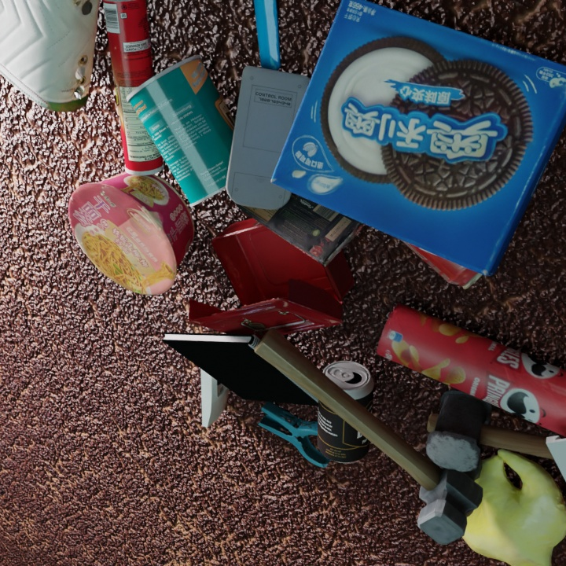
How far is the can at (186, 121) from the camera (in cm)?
84.9
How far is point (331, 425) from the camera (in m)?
0.924
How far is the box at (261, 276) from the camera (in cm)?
89.5
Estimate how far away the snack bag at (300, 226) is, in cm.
81.9
